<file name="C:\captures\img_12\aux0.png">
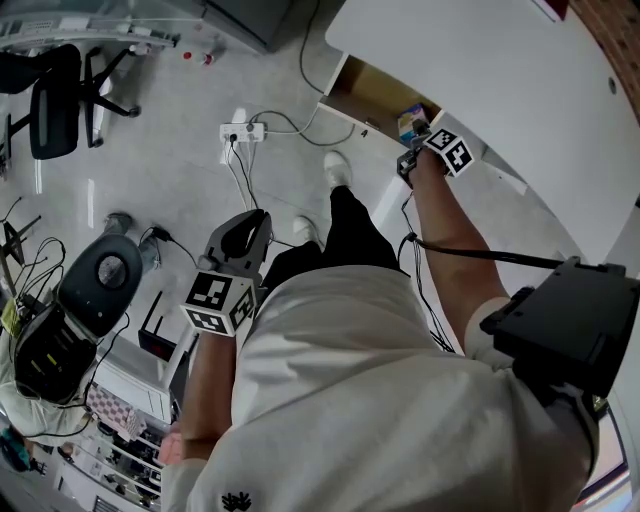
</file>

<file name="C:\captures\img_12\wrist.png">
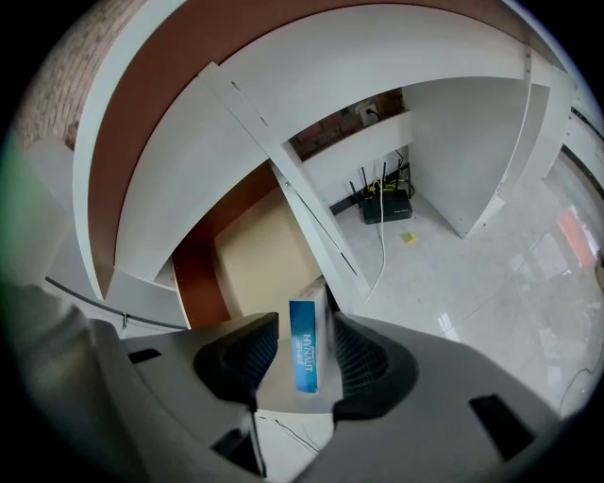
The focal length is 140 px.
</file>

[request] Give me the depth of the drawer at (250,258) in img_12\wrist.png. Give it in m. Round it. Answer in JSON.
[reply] {"result_m": 0.31}
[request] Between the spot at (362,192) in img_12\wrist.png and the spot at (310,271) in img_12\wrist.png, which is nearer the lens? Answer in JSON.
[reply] {"result": "spot at (310,271) in img_12\\wrist.png"}
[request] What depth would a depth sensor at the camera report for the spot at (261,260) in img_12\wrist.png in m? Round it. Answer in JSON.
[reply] {"result_m": 0.30}
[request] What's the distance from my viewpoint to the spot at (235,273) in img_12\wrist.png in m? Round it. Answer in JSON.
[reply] {"result_m": 0.31}
